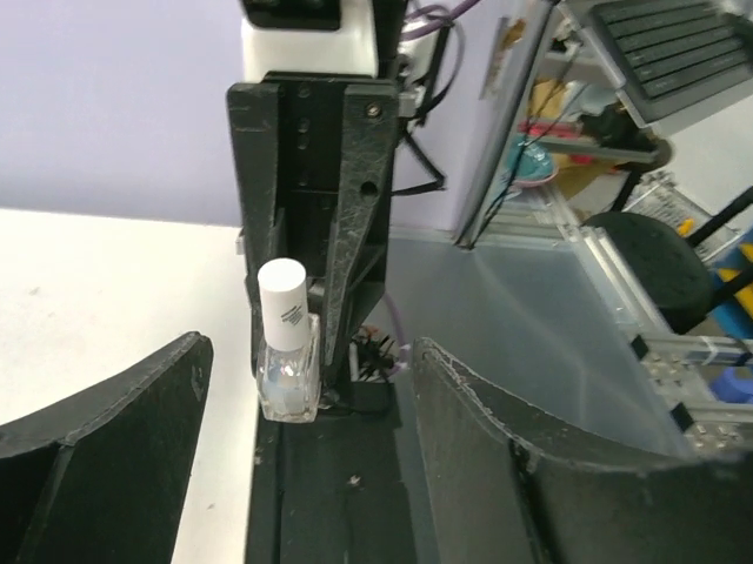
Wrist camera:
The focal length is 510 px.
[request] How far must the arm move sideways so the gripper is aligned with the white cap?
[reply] left by 1 centimetre
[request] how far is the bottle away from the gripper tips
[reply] 4 centimetres
